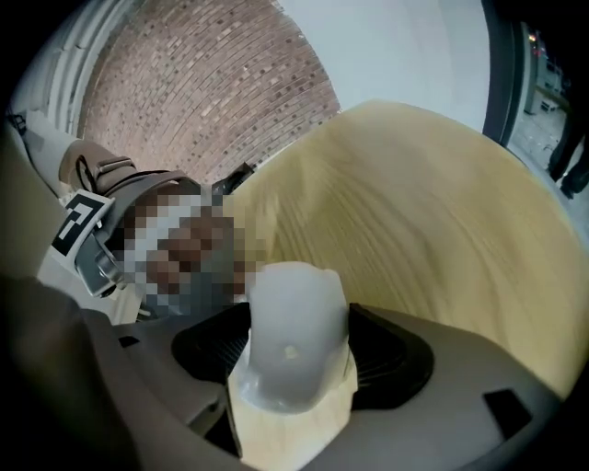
* **point (395, 134) range from camera:** 15 cm
* **point (347, 123) depth (from camera):** 21 cm
* **point (383, 274) ↔ point (329, 178) distance:** 14 cm
* **extra depth of point (220, 115) over point (383, 274):** 72 cm
* **point (251, 155) distance to camera:** 116 cm
* **depth reading for point (186, 122):** 79 cm
